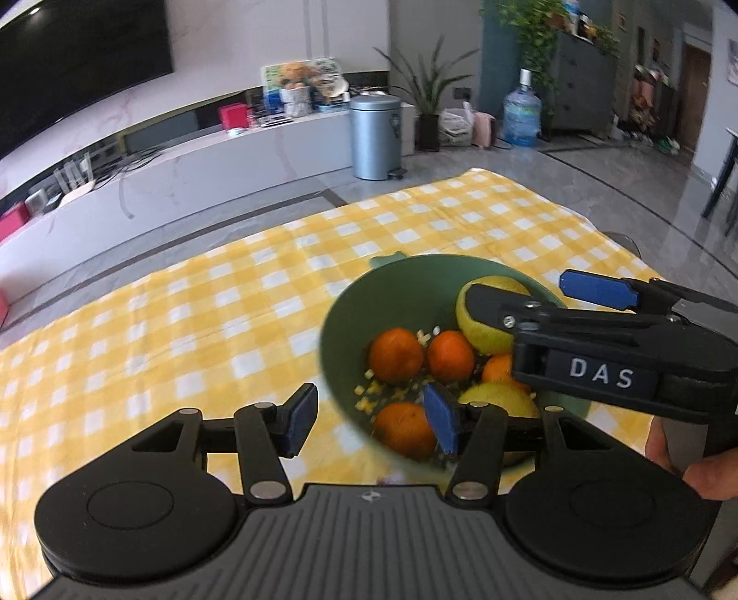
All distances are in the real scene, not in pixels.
The distance from the spot at pixel (609, 489) to the spot at pixel (164, 237) is 5.4 feet.
The estimated depth of the spot at pixel (322, 98) from the camera is 5.2 feet.
Comparing how far the spot at pixel (217, 532) and the spot at pixel (573, 424) are from the camera, the nearer is the spot at pixel (217, 532).
